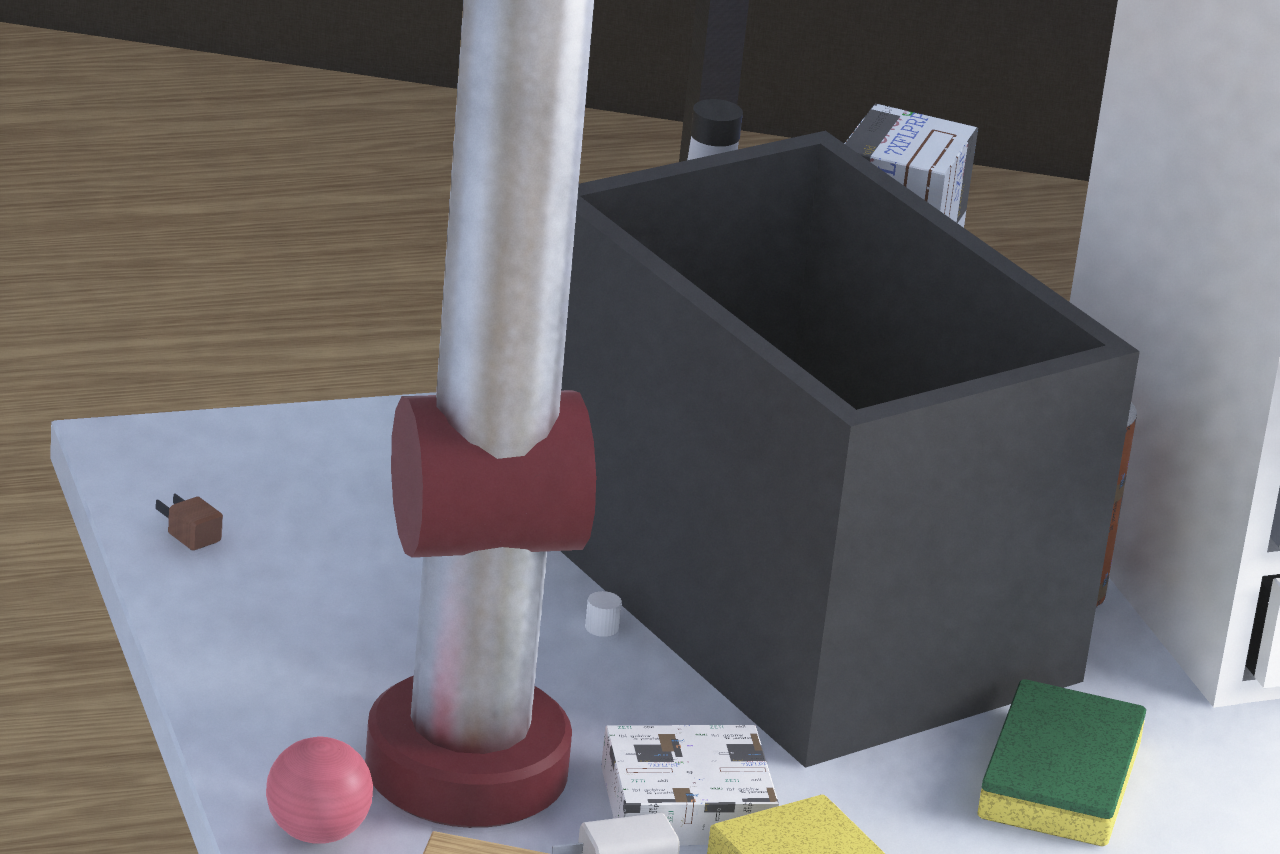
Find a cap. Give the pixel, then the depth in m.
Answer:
(603, 613), 2.491 m

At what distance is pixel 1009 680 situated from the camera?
2.466 meters

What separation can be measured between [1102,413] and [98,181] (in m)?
2.660

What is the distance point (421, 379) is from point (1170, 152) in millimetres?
2162

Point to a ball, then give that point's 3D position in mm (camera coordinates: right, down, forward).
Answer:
[319, 790], at (-168, 191, 2261)

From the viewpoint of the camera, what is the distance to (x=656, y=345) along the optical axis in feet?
7.997

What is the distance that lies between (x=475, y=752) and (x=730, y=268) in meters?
0.411

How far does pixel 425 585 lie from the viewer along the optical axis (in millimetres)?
2293

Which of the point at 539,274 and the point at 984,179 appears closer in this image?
the point at 539,274

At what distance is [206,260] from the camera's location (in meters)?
4.759

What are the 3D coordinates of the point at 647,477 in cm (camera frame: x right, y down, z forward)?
(0.4, 2.9, 247.6)

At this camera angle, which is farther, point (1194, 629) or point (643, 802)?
point (1194, 629)

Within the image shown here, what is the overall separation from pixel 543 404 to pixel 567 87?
17.9 centimetres

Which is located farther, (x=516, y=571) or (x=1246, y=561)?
(x=1246, y=561)

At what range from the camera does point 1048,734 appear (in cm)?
240.7

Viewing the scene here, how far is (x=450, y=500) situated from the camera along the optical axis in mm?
2225

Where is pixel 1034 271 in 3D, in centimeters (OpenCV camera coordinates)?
(45.1, -17.8, 492.0)

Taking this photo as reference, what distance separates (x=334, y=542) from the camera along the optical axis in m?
2.562

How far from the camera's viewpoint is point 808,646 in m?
2.372
